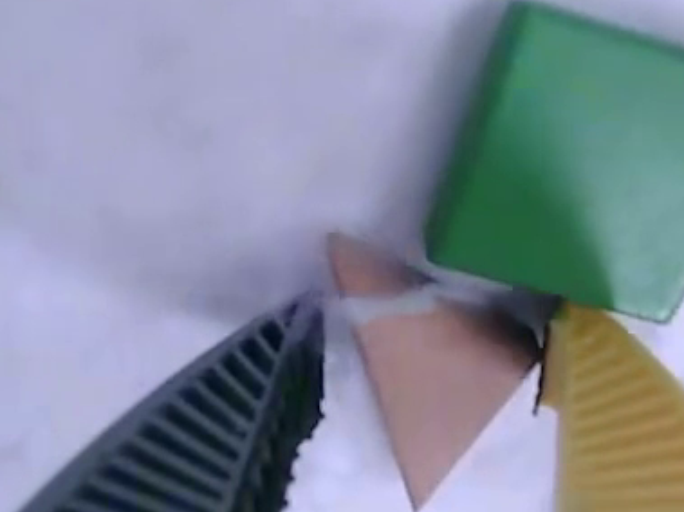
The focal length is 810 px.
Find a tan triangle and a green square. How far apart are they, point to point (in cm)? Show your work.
Tan triangle: at (446, 365), depth ≈ 12.2 cm
Green square: at (610, 146), depth ≈ 11.1 cm
Gap across the image ≈ 3.9 cm
Depth gap = 12.2 - 11.1 = 1.1 cm
Total distance = √(gap across the image² + depth gap²) = √(3.9² + 1.1²) = 4.1 cm
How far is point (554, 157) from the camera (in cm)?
11.1
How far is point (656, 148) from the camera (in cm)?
11.2
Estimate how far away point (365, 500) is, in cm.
14.3
